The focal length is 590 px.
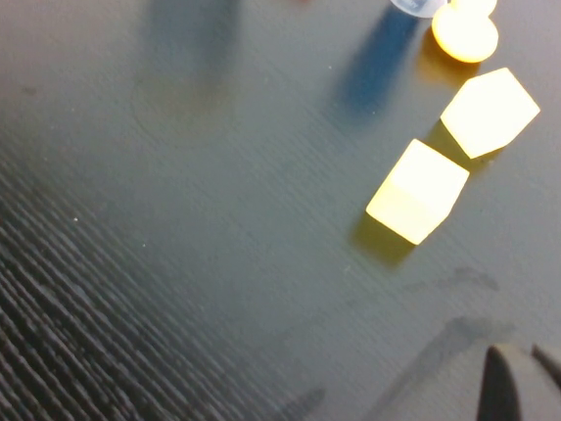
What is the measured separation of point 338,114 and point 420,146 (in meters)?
0.07

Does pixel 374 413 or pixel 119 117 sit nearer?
pixel 374 413

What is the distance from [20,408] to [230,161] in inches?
6.22

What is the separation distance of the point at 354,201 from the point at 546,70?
21.1 cm

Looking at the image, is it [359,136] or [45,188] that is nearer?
[45,188]

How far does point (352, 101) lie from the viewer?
1.222 feet

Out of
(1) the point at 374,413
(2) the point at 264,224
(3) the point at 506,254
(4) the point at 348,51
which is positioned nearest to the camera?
(1) the point at 374,413

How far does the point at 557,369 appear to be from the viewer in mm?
102

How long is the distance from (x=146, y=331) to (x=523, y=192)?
0.25m

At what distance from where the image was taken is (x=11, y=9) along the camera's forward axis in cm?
33.9

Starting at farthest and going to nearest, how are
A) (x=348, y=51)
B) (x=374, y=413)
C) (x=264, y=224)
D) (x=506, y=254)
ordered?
(x=348, y=51)
(x=506, y=254)
(x=264, y=224)
(x=374, y=413)

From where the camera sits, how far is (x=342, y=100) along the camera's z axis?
0.37m

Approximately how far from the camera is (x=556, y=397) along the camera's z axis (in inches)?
3.63

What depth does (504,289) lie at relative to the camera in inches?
13.01

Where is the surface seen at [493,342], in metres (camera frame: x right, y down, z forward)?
(0.112, 0.070, 0.312)

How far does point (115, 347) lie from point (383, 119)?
0.694 ft

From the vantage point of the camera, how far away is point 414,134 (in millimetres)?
372

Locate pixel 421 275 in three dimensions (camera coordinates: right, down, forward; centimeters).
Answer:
(7.7, 3.5, 32.1)

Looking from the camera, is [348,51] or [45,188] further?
[348,51]

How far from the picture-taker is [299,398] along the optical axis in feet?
0.89

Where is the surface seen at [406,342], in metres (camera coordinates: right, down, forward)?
(0.064, 0.067, 0.298)

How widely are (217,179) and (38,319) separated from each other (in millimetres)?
113

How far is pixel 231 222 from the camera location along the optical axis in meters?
0.31
